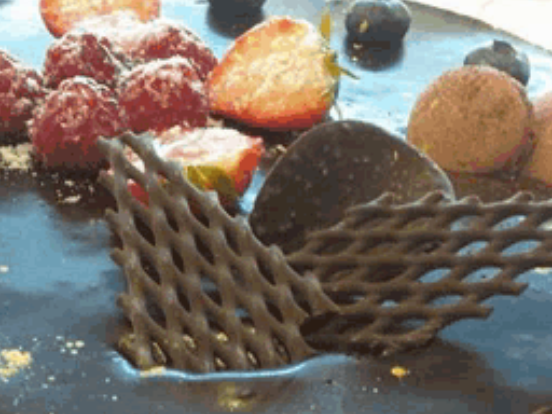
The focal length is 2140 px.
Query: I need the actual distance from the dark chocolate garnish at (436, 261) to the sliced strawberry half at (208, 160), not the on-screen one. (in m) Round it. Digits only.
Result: 0.08
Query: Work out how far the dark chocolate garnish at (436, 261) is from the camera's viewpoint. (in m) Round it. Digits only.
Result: 0.46
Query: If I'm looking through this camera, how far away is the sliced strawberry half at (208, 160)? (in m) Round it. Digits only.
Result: 0.51
